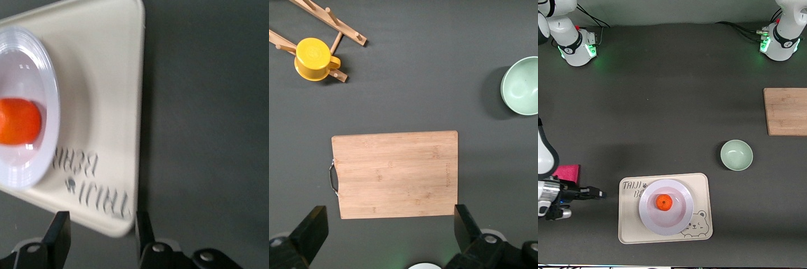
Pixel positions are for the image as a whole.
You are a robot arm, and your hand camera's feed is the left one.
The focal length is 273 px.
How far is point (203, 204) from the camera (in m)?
0.25
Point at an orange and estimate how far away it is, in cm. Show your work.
Location: (13, 121)
Edge pixels: (13, 97), (13, 145)
Span in pixels = 145 − 97 = 48 px
True span ≈ 6.3 cm
Distance = focal length × true span / span in pixels = 273 × 6.3 / 48 = 35.8 cm
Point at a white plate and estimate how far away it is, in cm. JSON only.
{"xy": [13, 34], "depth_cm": 37.0}
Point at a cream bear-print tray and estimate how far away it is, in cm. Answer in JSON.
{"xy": [105, 70], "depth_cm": 30.7}
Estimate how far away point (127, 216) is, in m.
0.30
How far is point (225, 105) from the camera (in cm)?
23.1
